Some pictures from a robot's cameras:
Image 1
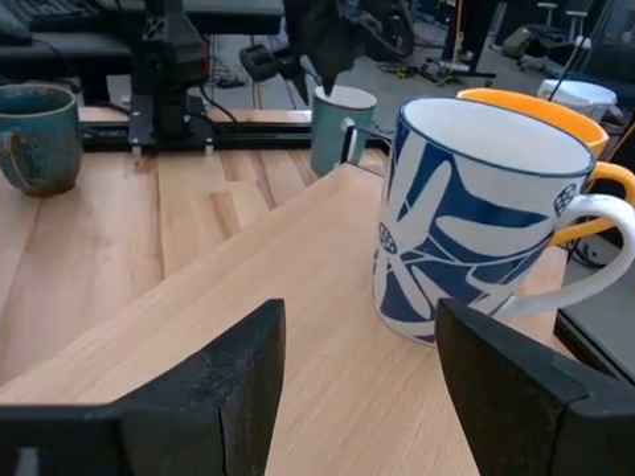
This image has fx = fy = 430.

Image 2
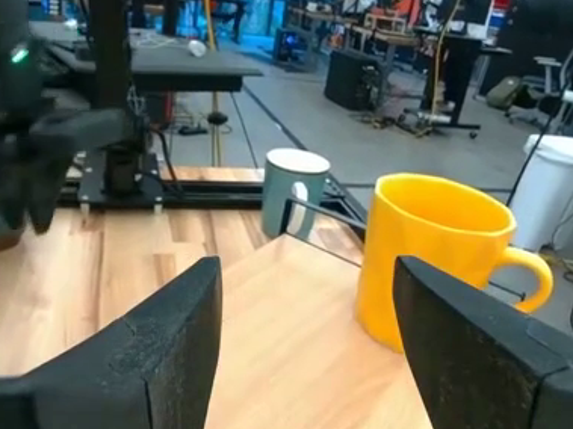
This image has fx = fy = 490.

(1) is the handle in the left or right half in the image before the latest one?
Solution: right
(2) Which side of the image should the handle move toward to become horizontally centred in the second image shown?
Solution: left
